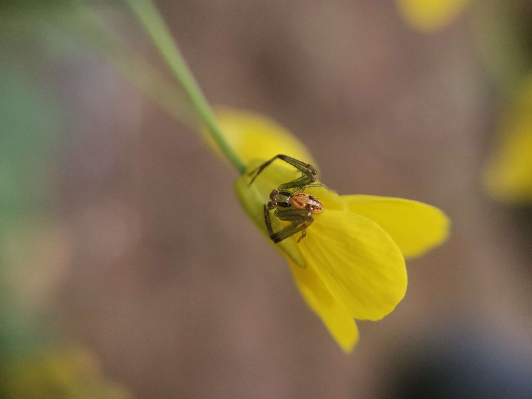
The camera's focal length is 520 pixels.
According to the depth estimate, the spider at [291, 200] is 6.2 centimetres from the camera.
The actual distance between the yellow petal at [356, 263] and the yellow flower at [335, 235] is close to 0.4 centimetres.
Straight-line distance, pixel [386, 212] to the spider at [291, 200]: 1.2 centimetres.
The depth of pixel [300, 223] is 5.6 centimetres.
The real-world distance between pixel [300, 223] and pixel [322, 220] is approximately 0.2 centimetres.
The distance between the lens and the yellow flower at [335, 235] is 5.4 centimetres.
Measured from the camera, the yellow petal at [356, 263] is 5.2 centimetres away.
